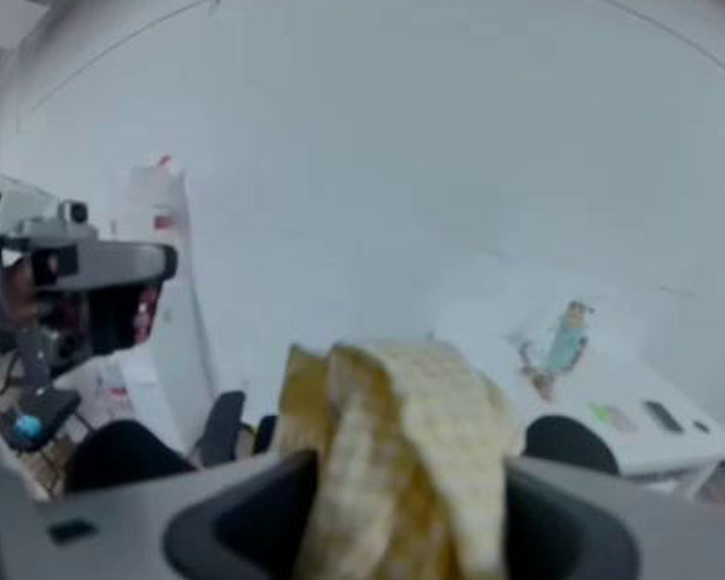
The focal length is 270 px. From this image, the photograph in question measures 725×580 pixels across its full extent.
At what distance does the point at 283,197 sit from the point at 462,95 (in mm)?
732

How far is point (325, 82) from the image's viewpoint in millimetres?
896

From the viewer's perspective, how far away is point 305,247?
105.3 cm

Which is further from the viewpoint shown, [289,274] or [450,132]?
[289,274]

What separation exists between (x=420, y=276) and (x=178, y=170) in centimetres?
114.0

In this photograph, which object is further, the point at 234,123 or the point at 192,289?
the point at 192,289

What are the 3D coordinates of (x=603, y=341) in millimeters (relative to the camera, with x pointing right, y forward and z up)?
(951, 842, -185)

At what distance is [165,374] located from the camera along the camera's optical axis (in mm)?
1052

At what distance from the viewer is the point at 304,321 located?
1.125 metres

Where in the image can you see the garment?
(391, 555)

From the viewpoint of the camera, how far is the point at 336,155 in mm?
951

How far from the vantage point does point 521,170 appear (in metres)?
0.814

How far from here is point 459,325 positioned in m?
0.979

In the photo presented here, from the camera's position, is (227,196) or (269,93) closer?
(269,93)

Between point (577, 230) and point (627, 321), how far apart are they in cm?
43.7

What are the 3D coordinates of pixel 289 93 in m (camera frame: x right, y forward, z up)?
(-0.283, 0.934, 0.743)

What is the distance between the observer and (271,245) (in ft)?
3.560

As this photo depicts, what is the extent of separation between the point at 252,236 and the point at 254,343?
48.0 cm
